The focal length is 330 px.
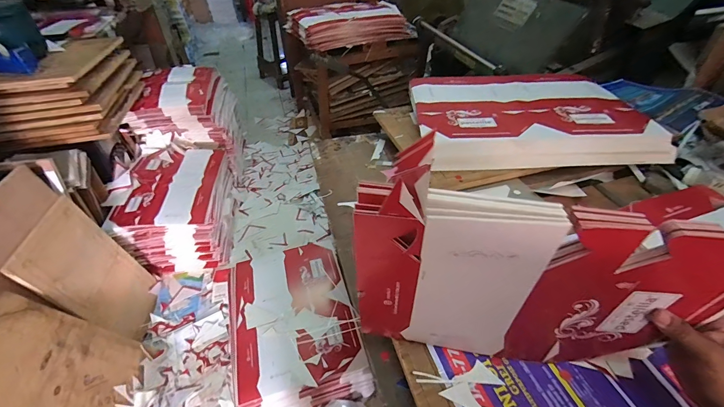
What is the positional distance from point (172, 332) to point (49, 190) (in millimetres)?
654

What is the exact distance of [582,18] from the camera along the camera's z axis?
1232 millimetres

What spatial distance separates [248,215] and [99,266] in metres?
0.723

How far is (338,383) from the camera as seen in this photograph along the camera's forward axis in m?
1.026

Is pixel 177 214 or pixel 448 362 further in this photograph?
pixel 177 214

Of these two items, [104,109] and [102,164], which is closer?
[104,109]

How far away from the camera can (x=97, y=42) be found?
60.24 inches

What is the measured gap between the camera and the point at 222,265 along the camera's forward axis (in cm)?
152.1

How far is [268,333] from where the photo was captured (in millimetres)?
1073

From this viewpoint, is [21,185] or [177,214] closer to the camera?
[21,185]

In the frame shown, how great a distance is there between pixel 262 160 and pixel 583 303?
210.0 centimetres

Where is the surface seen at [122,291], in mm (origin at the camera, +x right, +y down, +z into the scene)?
(-904, 332, 1227)

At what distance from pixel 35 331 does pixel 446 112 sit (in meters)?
1.260

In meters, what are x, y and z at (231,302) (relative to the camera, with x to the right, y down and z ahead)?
(-0.471, 0.359, 1.178)

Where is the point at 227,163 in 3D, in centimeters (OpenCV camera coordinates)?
(-76.1, -22.5, 183.8)

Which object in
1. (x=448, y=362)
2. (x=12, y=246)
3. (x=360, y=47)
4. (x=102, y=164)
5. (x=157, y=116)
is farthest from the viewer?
(x=360, y=47)

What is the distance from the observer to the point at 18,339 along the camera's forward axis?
84.5 centimetres

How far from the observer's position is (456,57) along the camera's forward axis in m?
1.574

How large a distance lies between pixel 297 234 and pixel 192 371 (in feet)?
2.421

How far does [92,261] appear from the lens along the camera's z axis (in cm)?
113.7

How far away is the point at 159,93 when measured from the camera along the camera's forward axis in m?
1.651

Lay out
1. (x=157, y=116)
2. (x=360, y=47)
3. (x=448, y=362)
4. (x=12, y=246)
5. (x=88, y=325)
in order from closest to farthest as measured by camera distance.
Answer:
(x=448, y=362) < (x=12, y=246) < (x=88, y=325) < (x=157, y=116) < (x=360, y=47)

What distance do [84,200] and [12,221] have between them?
298 mm
